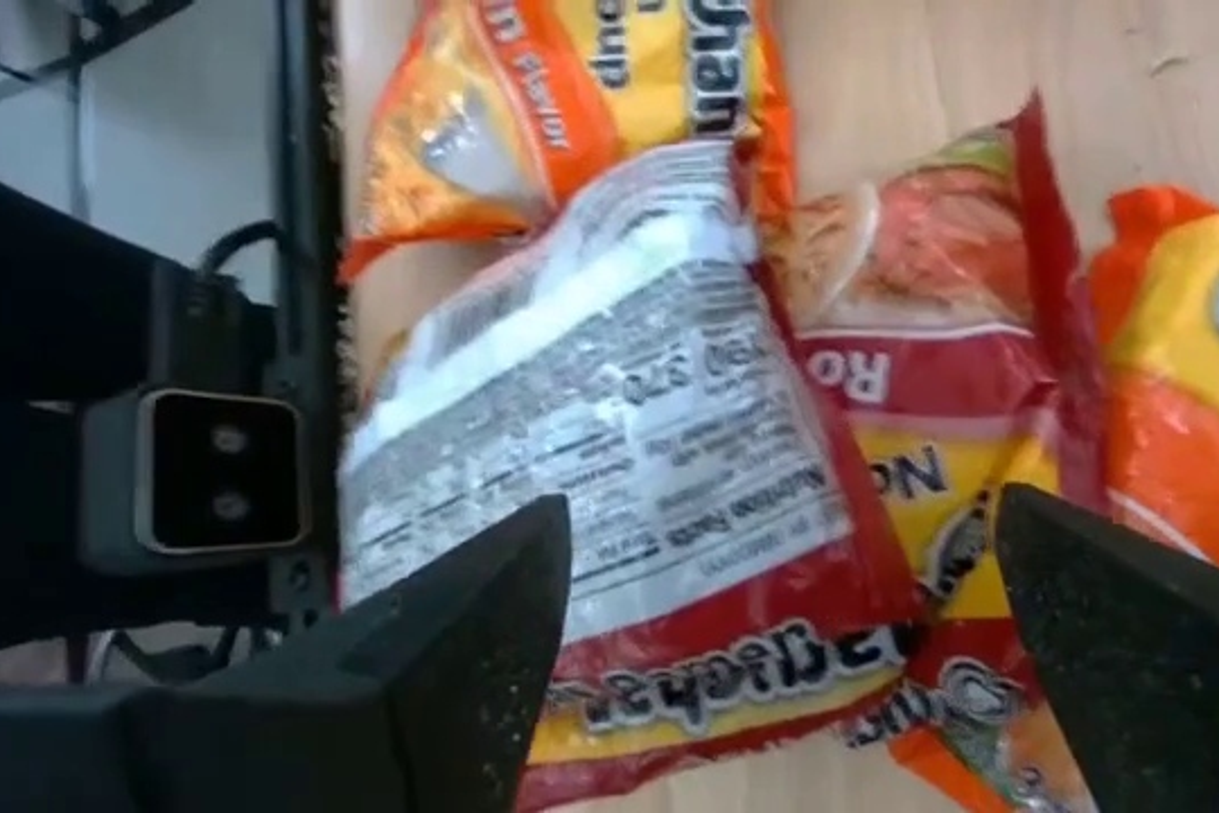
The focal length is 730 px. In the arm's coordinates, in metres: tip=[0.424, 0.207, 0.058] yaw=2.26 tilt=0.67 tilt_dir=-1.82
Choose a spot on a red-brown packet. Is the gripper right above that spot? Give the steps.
Red-brown packet: pixel (649, 473)
Spot straight below the gripper: (799, 533)
Offset right in the image ≈ -0.026 m
Offset up in the image ≈ 0.010 m
Image right, in the arm's axes = (cos(yaw), sin(yaw)) = (cos(2.26), sin(2.26)) = (-0.636, 0.772)
Image up, in the arm's axes = (-sin(yaw), cos(yaw)) = (-0.772, -0.636)
Move = offset right × image right + offset up × image up = -0.026 × (-0.636, 0.772) + 0.010 × (-0.772, -0.636) = (0.009, -0.026) m
Target = tip + move = (0.424, 0.207) + (0.009, -0.026) = (0.433, 0.181) m
Distance to move = √(0.009² + (-0.026)²) = 0.028 m
Lined up (within 0.02 m)? 0.028 ≥ 0.02, so no
